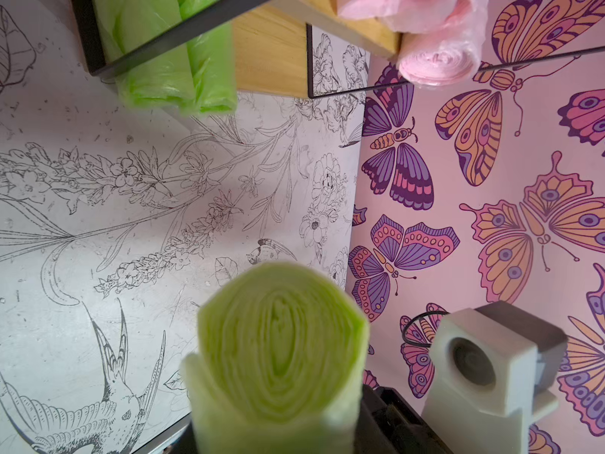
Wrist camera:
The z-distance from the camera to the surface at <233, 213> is 0.31 metres.
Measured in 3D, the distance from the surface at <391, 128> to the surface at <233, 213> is 0.46 metres.
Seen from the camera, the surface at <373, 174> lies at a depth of 0.64 metres.
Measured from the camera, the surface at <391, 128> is 0.61 metres away.
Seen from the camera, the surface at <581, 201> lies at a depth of 0.45 metres.
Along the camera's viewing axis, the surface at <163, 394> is 0.27 metres out.
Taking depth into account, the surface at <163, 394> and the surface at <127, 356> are 0.07 metres apart.
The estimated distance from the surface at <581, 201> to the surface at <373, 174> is 0.35 metres.
